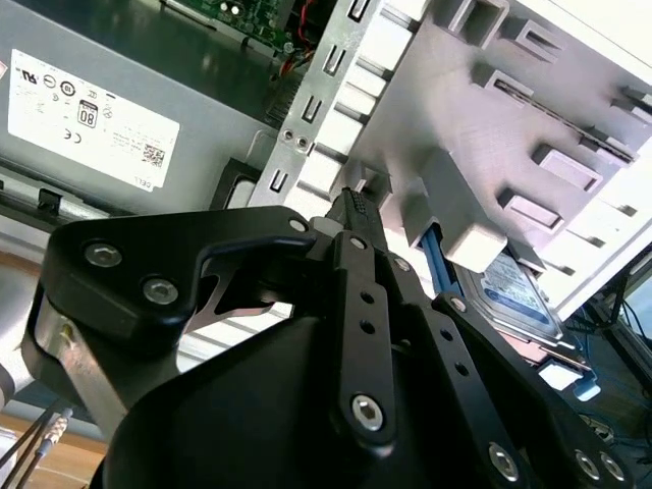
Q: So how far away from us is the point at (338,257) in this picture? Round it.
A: 0.11m.
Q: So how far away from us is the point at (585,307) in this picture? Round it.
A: 1.20m.
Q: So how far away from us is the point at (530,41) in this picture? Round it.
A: 0.28m.
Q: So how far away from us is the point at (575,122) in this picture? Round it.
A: 0.33m.
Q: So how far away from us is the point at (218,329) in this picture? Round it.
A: 0.45m.
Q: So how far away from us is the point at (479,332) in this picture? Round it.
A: 0.11m.
